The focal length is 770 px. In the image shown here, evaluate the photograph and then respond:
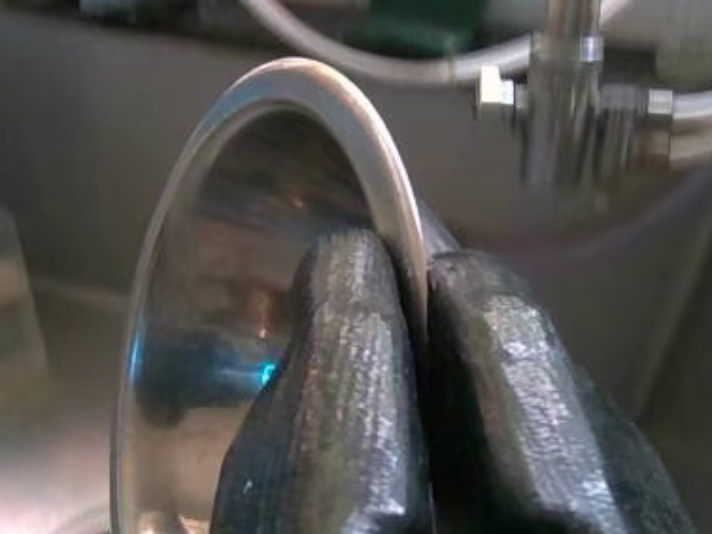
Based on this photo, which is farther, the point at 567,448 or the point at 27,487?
the point at 27,487

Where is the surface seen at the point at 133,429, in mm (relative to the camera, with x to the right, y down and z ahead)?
(-54, 39, 180)

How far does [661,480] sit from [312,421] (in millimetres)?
29

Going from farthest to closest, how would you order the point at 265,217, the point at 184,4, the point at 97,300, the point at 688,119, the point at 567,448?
the point at 97,300, the point at 184,4, the point at 688,119, the point at 265,217, the point at 567,448

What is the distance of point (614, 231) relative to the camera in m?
0.416

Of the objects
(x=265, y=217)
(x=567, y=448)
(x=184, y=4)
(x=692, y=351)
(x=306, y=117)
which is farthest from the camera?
(x=184, y=4)

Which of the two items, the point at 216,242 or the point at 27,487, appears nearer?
the point at 216,242

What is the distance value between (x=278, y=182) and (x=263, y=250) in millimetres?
19

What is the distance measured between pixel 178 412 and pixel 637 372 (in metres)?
0.353

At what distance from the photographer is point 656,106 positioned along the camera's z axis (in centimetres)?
27.6

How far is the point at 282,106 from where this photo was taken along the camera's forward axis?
0.440ft

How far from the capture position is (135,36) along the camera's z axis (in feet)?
1.460

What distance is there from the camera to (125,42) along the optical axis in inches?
17.67

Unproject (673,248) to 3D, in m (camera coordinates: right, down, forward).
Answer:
(0.168, -0.010, 0.410)

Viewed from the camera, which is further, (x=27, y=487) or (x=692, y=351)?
(x=27, y=487)

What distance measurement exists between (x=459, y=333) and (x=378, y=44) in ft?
1.153

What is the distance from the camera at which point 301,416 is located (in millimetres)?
62

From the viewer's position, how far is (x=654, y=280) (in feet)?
1.400

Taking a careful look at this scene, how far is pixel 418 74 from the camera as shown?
15.48 inches

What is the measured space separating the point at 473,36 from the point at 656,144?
0.526 feet

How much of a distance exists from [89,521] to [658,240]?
36.6cm

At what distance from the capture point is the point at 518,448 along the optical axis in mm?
62

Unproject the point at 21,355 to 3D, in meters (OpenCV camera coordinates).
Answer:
(-0.228, 0.060, 0.504)
